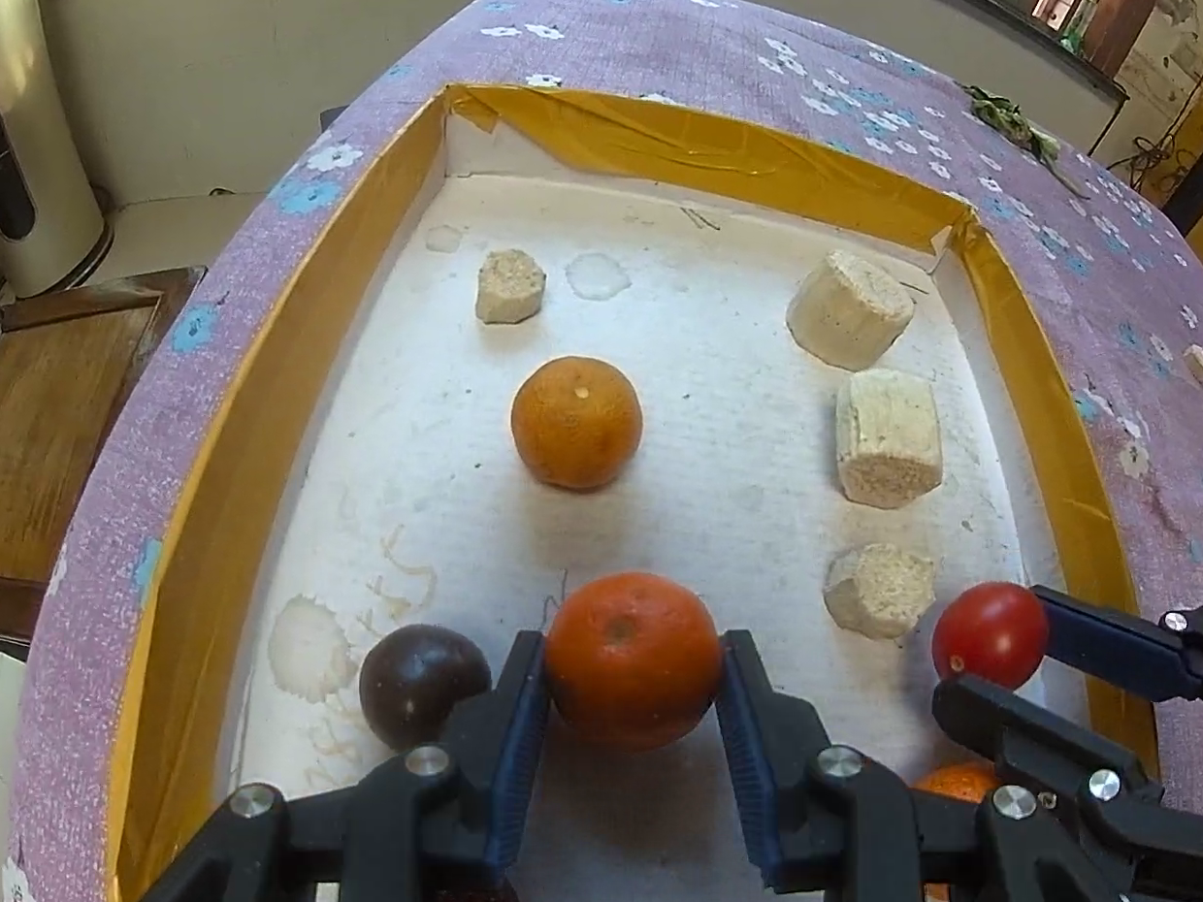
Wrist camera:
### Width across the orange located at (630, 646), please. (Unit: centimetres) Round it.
3 cm

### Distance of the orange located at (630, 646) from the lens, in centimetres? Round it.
10 cm

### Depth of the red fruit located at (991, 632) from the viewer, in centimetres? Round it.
11 cm

